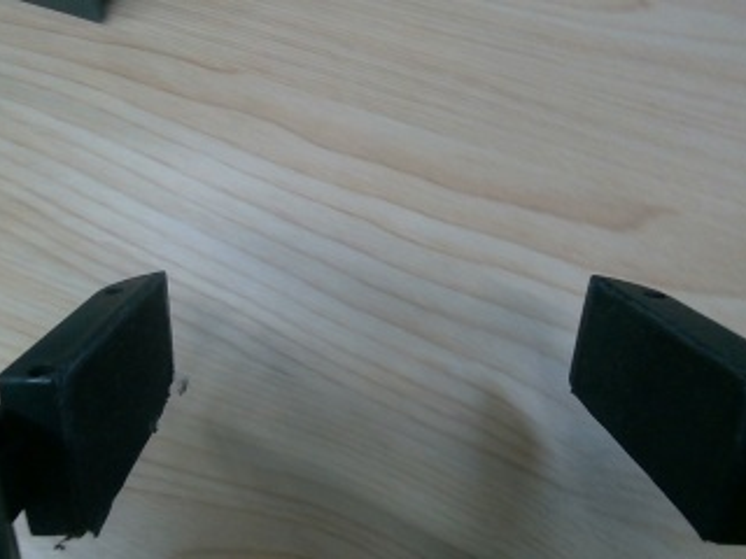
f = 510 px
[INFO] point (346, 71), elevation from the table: 0.000 m
